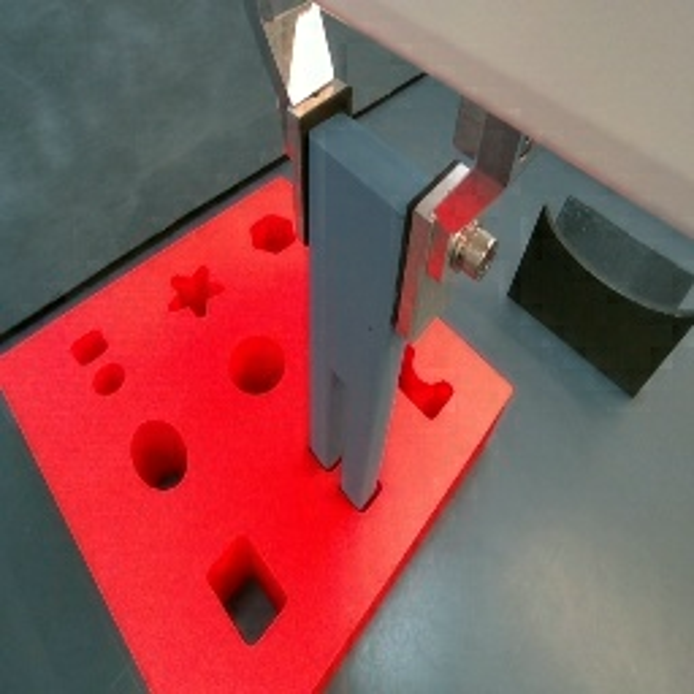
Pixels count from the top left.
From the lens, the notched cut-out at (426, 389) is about 26.9 centimeters away.
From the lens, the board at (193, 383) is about 25.3 centimeters away.
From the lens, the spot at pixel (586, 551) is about 27.1 centimeters away.
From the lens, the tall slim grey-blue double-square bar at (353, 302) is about 14.5 centimeters away.
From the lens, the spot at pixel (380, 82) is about 52.3 centimeters away.
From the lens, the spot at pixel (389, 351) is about 14.4 centimeters away.
